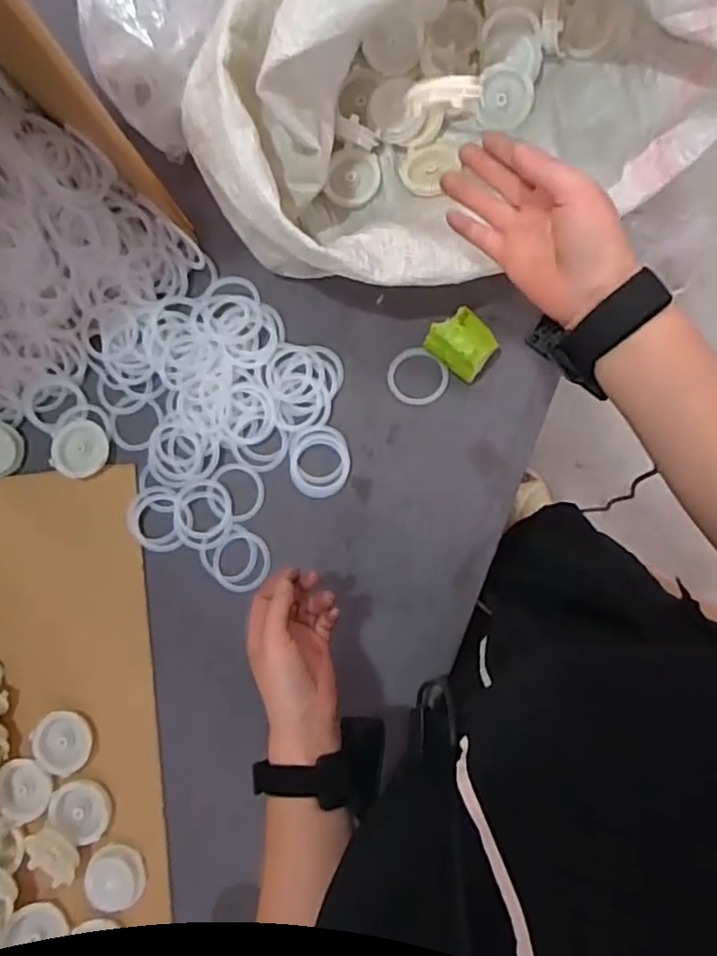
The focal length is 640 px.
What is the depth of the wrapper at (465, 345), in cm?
61.4
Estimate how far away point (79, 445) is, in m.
0.635
